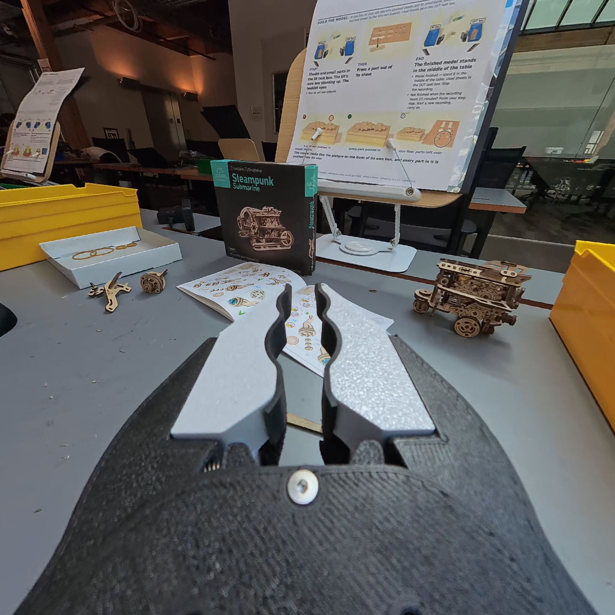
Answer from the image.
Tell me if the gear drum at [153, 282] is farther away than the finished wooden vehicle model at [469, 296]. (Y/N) Y
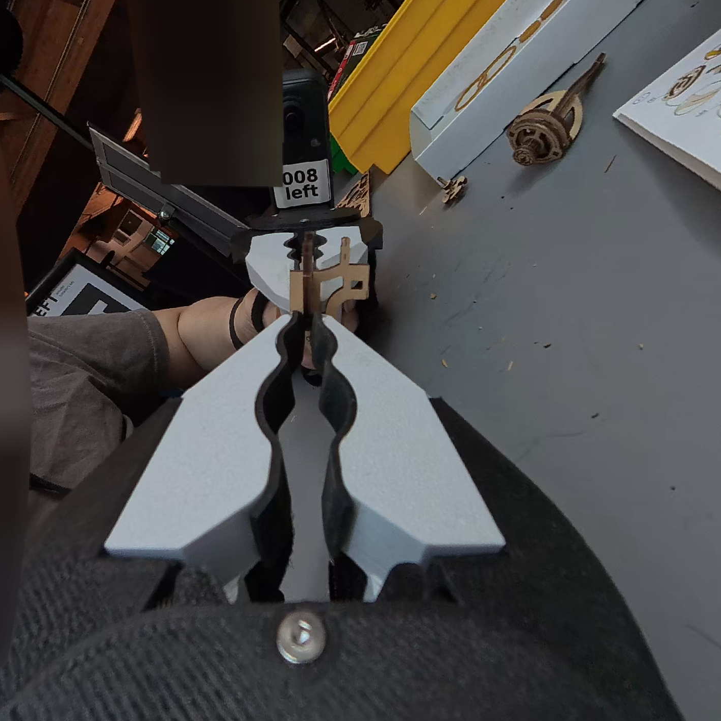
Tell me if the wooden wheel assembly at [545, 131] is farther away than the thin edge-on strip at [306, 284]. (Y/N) Y
